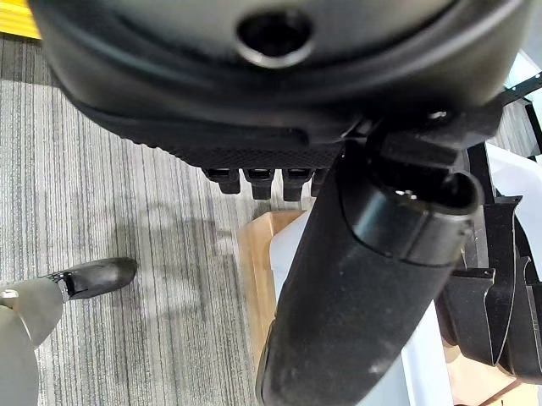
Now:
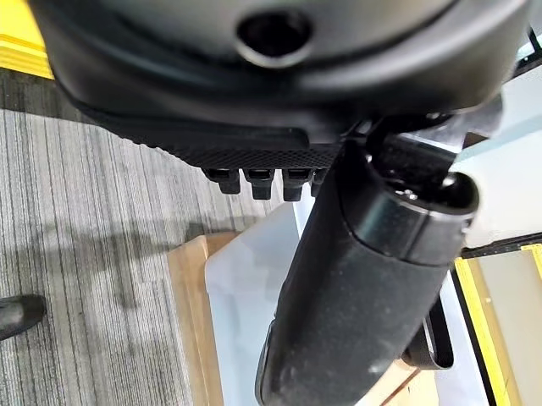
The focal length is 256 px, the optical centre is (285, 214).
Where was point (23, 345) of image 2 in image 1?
[117, 300]
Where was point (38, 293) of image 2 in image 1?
[131, 257]
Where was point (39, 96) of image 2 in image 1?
hidden
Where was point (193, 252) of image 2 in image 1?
[260, 229]
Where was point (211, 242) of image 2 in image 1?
[277, 219]
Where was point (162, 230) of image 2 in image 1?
[233, 208]
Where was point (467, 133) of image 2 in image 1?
on the gripper
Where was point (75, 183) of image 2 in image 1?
[162, 162]
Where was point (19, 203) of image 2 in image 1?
[118, 178]
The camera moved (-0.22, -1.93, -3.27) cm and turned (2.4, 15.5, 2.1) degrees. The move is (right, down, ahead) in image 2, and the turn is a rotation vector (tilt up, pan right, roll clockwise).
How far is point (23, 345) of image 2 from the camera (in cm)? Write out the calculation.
Same point in image 1: (117, 300)
Lens distortion: too large to triangulate
Depth by eye ≈ 43.5 cm
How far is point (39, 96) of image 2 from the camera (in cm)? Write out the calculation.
Same point in image 1: hidden, so can't triangulate
Depth by eye ≈ 53.3 cm
